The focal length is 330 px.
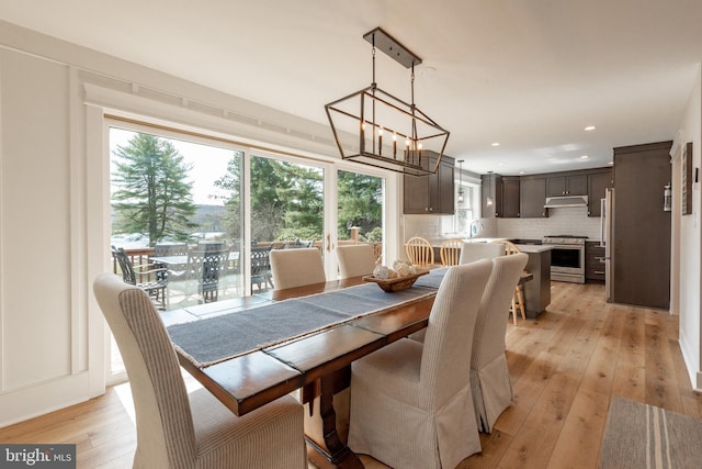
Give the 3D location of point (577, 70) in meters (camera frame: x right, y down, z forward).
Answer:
(1.72, -1.24, 2.53)

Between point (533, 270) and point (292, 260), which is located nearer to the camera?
point (292, 260)

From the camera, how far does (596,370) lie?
276 cm

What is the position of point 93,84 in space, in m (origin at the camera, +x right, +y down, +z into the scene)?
(-1.77, -1.04, 2.30)

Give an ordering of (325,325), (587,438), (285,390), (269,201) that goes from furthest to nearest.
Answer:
(269,201)
(587,438)
(325,325)
(285,390)

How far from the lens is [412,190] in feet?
16.8

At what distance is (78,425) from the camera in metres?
2.04

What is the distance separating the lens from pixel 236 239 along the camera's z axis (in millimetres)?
3338

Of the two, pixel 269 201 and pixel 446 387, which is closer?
pixel 446 387

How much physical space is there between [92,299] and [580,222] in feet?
27.1

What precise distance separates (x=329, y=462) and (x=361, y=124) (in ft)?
5.83

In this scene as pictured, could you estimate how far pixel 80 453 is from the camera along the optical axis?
5.90ft

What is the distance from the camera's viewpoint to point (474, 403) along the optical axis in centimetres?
196

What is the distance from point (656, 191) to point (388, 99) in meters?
4.13

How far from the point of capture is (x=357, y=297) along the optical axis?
2.13 meters

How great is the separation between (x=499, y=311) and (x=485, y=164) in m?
5.02

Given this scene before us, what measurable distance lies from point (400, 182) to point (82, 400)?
430 centimetres

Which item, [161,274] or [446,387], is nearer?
[446,387]

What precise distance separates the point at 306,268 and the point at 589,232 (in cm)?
689

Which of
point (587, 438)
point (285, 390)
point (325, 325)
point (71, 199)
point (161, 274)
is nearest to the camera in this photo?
point (285, 390)

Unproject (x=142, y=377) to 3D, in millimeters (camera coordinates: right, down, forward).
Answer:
(-657, 448, 1048)

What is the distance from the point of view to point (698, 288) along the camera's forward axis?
2.52m

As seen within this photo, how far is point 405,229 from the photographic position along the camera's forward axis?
16.9ft
